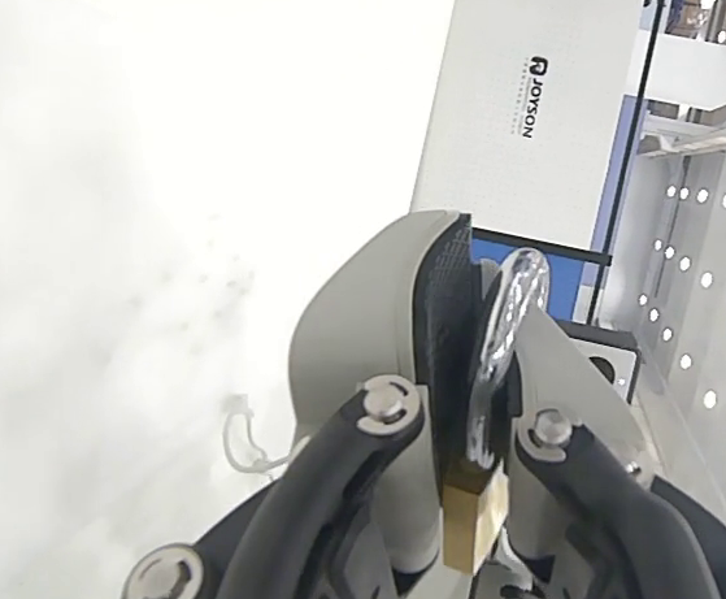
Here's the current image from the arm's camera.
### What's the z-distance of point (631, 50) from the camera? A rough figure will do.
Point (631, 50) lies at roughly 2.6 m from the camera.

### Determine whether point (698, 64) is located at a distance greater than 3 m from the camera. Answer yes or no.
yes

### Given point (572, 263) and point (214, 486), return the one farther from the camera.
From the camera's viewpoint, the farther of point (572, 263) and point (214, 486) is point (572, 263).

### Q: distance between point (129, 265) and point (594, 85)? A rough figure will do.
Measured in 3D, the distance from point (129, 265) to point (594, 85) is 2.9 m.

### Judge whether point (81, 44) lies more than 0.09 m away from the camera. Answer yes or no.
yes

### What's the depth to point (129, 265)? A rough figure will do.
Point (129, 265) appears at a camera distance of 0.3 m.

